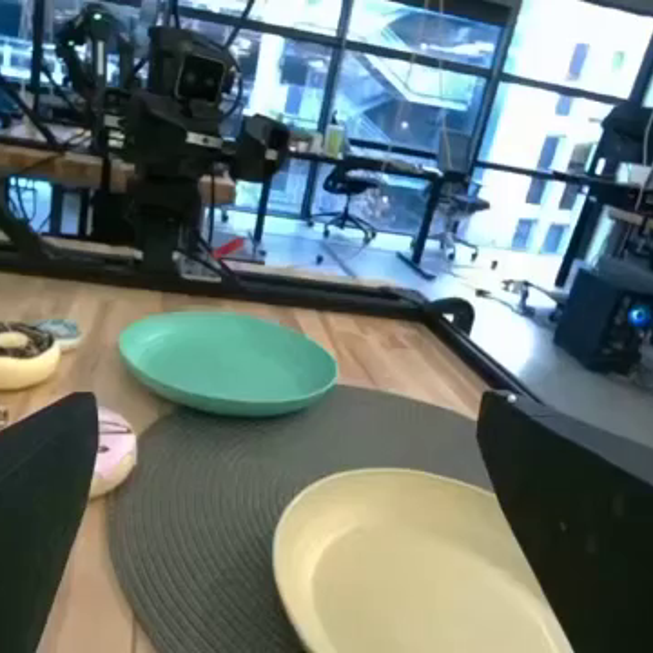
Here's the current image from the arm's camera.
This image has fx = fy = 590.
The brown-iced donut at x=0, y=354 lies ahead of the gripper tips, along the gripper axis, by 0.322 metres.
I need to move sideways to line up with the brown-iced donut at x=0, y=354, and the move is 0.201 metres to the left.
